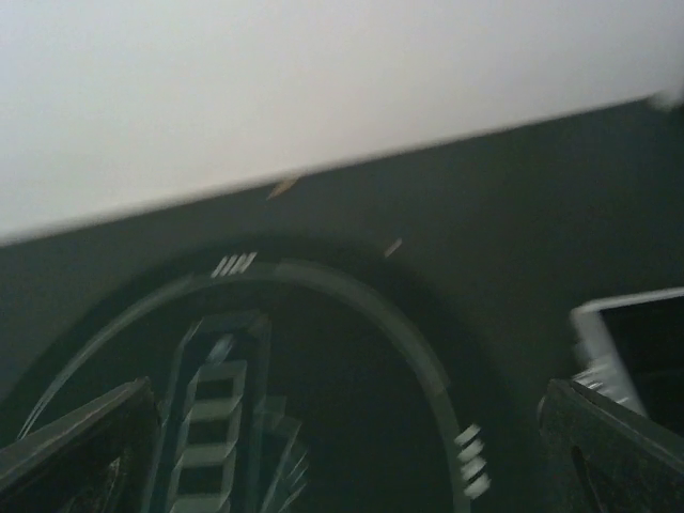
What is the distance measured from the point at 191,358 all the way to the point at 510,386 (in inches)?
10.94

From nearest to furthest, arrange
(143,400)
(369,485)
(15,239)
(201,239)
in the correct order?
(143,400) < (369,485) < (201,239) < (15,239)

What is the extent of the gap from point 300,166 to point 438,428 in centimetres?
33.6

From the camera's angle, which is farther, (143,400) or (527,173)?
(527,173)

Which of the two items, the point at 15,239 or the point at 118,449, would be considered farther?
the point at 15,239

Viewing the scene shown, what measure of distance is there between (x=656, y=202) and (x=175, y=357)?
468 mm

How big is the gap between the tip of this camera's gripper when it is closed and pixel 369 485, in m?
0.236

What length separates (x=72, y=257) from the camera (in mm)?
524

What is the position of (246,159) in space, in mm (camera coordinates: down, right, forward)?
(-117, -109, 499)

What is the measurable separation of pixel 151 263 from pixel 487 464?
1.308 feet

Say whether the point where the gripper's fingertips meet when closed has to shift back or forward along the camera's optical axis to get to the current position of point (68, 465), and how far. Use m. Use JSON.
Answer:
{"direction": "back", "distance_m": 0.030}

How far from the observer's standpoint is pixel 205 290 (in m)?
0.438

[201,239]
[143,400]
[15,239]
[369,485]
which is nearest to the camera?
[143,400]

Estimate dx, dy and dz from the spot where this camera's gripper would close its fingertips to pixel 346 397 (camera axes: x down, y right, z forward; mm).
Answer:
(78, 5, 239)

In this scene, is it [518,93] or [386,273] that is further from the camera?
[518,93]

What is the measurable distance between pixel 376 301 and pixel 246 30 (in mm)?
276

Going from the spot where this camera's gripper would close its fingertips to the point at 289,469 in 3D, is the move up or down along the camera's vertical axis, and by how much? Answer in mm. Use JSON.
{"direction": "down", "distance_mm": 126}

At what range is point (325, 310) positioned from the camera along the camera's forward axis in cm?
38.9

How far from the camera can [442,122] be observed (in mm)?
474

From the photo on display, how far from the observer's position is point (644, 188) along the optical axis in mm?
389

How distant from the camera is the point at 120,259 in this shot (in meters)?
0.499

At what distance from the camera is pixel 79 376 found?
0.407 meters

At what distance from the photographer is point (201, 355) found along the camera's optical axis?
1.281 ft

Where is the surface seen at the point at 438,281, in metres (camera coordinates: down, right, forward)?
(0.022, 0.092, 0.380)

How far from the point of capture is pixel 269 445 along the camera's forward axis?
0.326m

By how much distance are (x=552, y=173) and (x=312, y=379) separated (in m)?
0.314

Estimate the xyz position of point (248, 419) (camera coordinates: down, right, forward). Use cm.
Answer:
(13.3, -7.3, 34.3)
